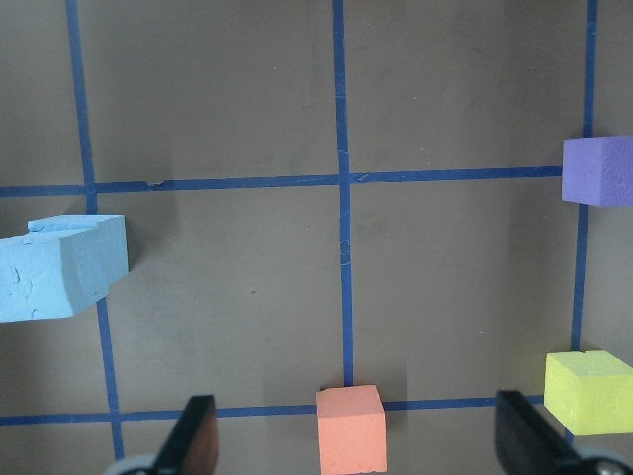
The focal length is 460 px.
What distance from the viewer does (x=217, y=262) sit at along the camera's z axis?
1.493 feet

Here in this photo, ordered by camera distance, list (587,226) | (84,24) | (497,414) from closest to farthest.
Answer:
(497,414)
(84,24)
(587,226)

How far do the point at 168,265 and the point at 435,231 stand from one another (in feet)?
0.879

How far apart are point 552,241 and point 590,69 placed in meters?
0.169

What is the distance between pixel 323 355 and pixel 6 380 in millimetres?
329

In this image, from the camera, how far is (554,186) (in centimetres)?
45.2

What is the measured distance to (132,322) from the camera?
462mm

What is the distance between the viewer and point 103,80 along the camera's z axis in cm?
42.5

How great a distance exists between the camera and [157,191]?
0.443 metres

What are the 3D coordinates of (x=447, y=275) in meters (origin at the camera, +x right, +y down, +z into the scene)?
(0.127, 0.042, 0.463)

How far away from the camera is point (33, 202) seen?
442 mm

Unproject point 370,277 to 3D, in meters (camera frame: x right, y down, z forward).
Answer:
(0.048, 0.044, 0.461)

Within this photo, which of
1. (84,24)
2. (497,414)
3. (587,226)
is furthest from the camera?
(587,226)

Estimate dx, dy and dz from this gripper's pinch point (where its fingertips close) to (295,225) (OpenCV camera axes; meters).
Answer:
(-0.038, -0.069, 0.291)

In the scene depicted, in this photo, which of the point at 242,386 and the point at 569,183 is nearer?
the point at 569,183

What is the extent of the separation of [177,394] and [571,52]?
516mm

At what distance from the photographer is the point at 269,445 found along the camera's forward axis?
0.487m

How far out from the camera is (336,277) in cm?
46.1

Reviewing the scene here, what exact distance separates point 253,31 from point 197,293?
0.257m

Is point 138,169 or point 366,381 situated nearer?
point 138,169

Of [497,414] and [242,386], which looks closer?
[497,414]

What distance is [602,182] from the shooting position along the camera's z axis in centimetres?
38.7

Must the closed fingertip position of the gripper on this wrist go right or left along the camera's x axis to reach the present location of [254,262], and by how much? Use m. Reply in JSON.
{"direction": "left", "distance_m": 0.078}

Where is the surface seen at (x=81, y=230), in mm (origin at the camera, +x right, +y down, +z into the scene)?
(-197, -4, 373)

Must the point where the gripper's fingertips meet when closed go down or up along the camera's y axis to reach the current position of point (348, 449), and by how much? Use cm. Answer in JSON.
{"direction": "down", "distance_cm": 14.0}

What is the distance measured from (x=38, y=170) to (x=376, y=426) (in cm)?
40.1

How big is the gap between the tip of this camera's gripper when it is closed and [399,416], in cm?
35.9
